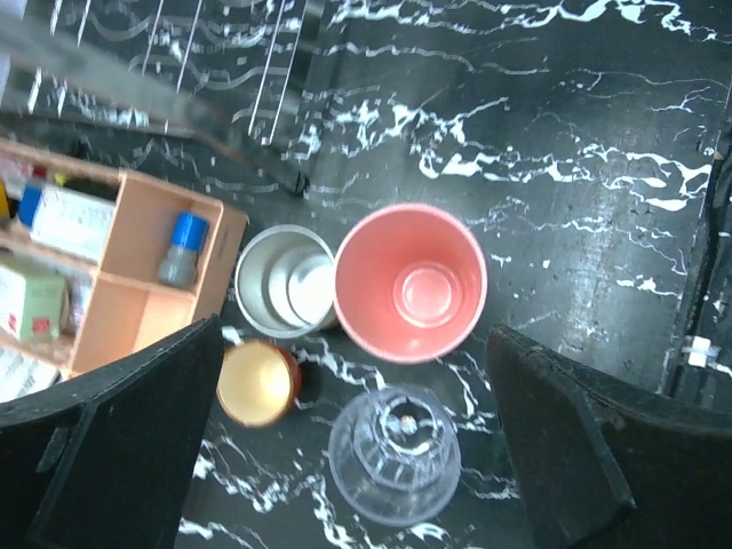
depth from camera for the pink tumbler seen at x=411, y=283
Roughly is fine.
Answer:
Approximately 37 cm
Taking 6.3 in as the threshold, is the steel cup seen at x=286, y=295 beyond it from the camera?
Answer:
Yes
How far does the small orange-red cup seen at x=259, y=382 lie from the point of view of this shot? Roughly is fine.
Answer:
Approximately 35 cm
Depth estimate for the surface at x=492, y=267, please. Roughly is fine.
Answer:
Approximately 36 cm
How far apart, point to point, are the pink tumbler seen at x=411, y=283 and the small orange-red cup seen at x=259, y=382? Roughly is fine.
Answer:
Approximately 14 cm
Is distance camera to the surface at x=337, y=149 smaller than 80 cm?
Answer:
Yes
